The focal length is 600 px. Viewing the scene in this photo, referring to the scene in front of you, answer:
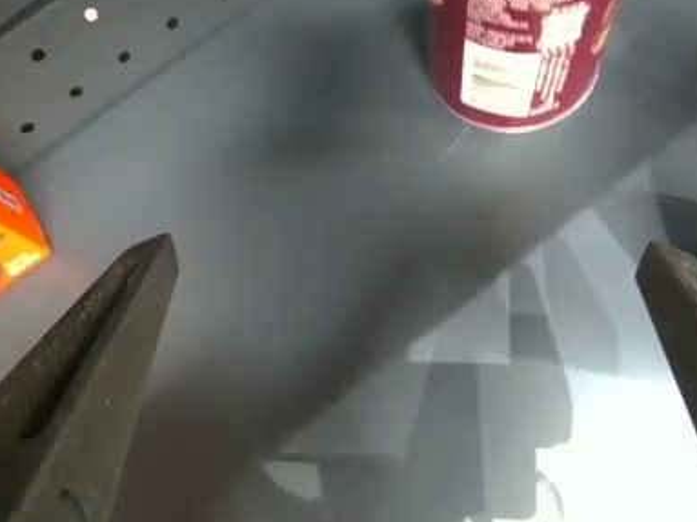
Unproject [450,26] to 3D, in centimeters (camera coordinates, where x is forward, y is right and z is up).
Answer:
(18.7, 3.2, 7.2)

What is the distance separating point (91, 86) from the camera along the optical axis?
248mm

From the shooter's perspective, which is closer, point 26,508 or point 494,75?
point 26,508

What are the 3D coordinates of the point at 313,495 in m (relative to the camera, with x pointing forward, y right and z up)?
(0.191, -0.011, -0.077)

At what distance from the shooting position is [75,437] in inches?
3.19

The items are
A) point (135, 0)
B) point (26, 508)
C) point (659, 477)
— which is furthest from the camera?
point (135, 0)

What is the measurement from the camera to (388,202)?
0.737 feet

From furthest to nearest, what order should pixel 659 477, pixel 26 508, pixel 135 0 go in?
pixel 135 0 → pixel 659 477 → pixel 26 508

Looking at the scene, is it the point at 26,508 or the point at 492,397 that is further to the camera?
the point at 492,397

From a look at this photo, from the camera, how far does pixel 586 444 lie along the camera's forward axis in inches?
7.19

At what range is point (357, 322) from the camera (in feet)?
0.689

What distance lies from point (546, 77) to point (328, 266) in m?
0.097

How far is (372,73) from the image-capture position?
24.5 cm

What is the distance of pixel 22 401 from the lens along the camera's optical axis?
0.271 ft

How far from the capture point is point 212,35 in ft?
0.870

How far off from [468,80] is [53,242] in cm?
17.2

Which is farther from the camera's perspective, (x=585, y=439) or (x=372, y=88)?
(x=372, y=88)

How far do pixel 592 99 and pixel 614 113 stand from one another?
0.010m

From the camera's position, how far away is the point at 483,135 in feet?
0.752

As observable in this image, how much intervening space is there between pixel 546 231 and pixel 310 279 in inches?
3.40

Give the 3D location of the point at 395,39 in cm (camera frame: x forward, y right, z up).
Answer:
(25.0, 2.0, 9.1)

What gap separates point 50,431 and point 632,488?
16.6cm

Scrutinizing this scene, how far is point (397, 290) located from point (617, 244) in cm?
7.9
